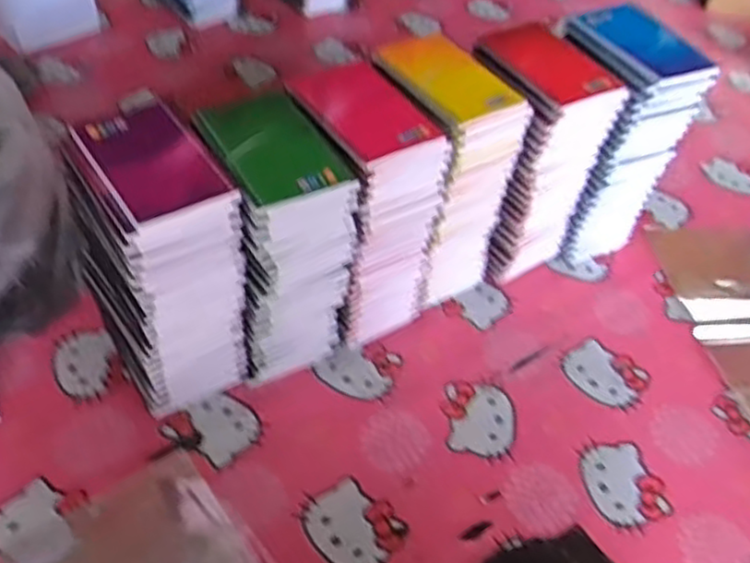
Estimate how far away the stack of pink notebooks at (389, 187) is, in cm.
70.6
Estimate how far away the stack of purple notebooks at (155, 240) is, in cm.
63.0
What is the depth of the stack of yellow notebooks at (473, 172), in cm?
73.9
